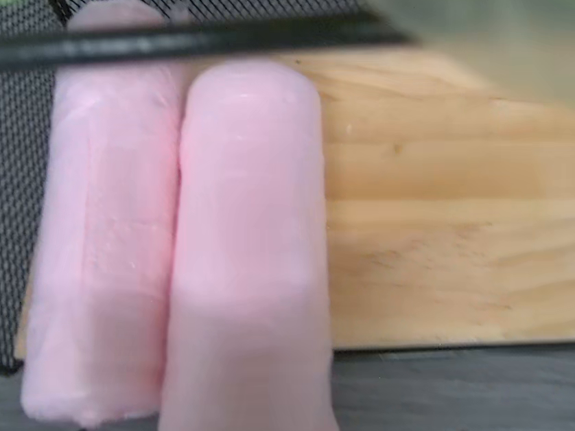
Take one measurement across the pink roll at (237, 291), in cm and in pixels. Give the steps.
Actual size ~ 4.5 cm
Edge pixels: (171, 291), (327, 291)
Size in the image = 327 - 171 = 156 px
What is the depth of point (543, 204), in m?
0.179
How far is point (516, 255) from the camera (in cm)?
17.2
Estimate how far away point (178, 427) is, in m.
0.119
